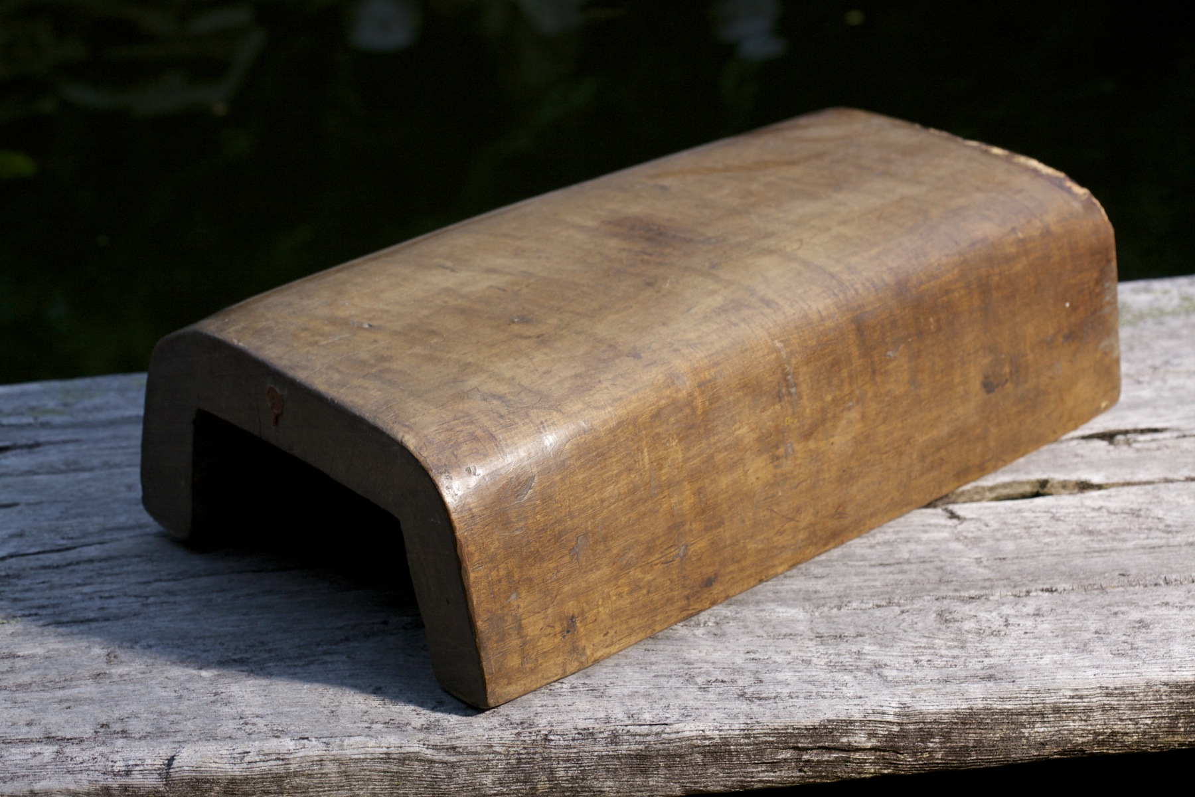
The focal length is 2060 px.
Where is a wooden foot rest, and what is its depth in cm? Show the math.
Position in the image: (658, 375)
Edges: (149, 497), (1111, 275)
Size in the image = √((1111 - 149)² + (497 - 275)²) = 987 px
Actual size ≈ 35.0 cm
Distance from the camera = focal length × actual size / size in the image = 2060 × 35.0 / 987 = 73.0 cm
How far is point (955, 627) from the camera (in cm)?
72.4
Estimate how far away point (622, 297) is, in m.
0.73
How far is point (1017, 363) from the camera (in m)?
0.80
